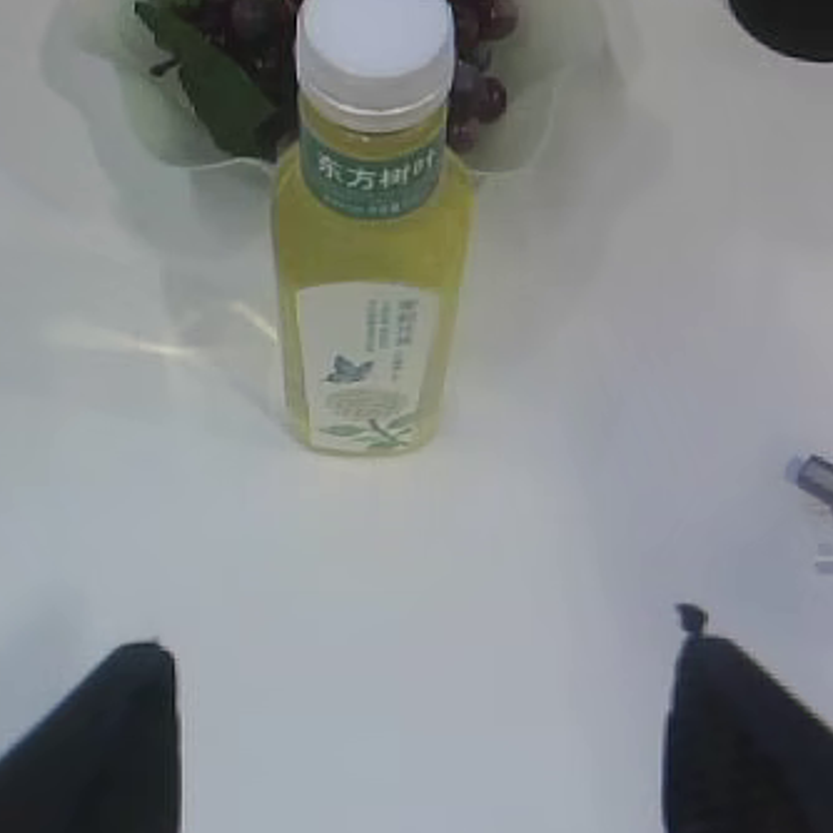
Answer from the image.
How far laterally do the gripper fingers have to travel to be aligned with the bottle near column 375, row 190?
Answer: Left: 1.1 cm
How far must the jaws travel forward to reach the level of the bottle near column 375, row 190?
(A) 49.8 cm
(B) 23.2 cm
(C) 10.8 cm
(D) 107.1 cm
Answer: B
